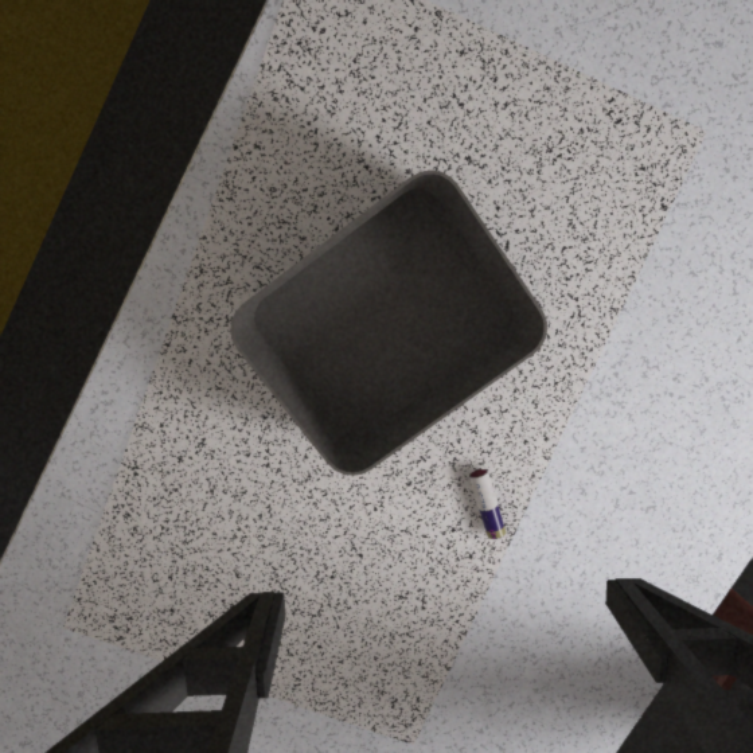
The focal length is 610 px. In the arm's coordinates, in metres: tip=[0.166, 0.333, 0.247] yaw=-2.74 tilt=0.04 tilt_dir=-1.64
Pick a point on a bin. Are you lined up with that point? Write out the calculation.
Bin: at (390, 324)
Going straight down, the gripper lands at: (376, 335)
Gap right in the picture ≈ 0.010 m
Gap up in the picture ≈ 0.006 m
Picture right, in the arm's axes = (cos(yaw), sin(yaw)) = (cos(-2.74), sin(-2.74)) = (-0.920, -0.391)
Picture up, in the arm's axes = (-sin(yaw), cos(yaw)) = (0.391, -0.920)
Move = gap right × picture right + gap up × picture up = 0.010 × (-0.920, -0.391) + 0.006 × (0.391, -0.920) = (-0.007, -0.009) m
New position = tip + move = (0.166, 0.333) + (-0.007, -0.009) = (0.159, 0.324) m
Length of the move = √((-0.007)² + (-0.009)²) = 0.011 m
Lined up (within 0.02 m)? 0.011 < 0.02, so yes
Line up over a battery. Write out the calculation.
Battery: at (487, 503)
Going straight down, the gripper lands at: (376, 335)
Gap right in the picture ≈ 0.075 m
Gap up in the picture ≈ -0.123 m
Picture right, in the arm's axes = (cos(yaw), sin(yaw)) = (cos(-2.74), sin(-2.74)) = (-0.920, -0.391)
Picture up, in the arm's axes = (-sin(yaw), cos(yaw)) = (0.391, -0.920)
Move = gap right × picture right + gap up × picture up = 0.075 × (-0.920, -0.391) + (-0.123) × (0.391, -0.920) = (-0.117, 0.084) m
New position = tip + move = (0.166, 0.333) + (-0.117, 0.084) = (0.049, 0.417) m
Length of the move = √((-0.117)² + 0.084²) = 0.144 m
Lined up already (within 0.02 m)? 0.144 ≥ 0.02, so no
